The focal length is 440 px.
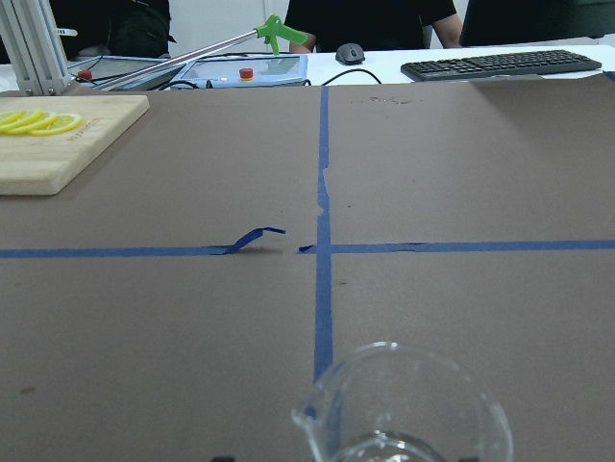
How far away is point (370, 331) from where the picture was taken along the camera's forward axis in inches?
9.82

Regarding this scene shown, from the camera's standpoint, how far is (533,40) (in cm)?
69.6

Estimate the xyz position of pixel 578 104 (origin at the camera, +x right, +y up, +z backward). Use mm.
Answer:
(335, 155, -549)

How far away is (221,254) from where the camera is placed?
0.32 meters

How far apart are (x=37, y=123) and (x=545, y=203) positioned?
0.51 m

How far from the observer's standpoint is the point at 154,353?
0.791 ft

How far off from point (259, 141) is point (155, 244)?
0.20 meters

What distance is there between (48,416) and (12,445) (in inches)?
0.68

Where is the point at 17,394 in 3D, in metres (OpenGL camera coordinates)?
(-0.146, -0.083, -0.222)

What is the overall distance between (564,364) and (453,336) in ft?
0.18

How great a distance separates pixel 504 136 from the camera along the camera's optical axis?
0.47 metres

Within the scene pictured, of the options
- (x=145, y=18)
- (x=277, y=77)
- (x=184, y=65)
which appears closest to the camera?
(x=277, y=77)

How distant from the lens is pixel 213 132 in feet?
1.67

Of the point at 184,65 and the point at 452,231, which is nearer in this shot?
the point at 452,231

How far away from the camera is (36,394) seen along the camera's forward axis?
222 mm

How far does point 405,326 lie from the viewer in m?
0.25

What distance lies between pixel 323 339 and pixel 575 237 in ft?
0.67

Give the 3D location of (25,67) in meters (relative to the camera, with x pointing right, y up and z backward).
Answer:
(-0.392, 0.223, -0.612)

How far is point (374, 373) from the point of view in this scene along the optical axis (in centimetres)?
22.6

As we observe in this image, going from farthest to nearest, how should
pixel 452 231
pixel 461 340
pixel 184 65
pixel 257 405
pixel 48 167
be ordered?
pixel 184 65
pixel 48 167
pixel 452 231
pixel 461 340
pixel 257 405

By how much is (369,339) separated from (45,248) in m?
0.25

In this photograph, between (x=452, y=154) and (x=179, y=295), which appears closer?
(x=179, y=295)

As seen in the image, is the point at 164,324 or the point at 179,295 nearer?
the point at 164,324
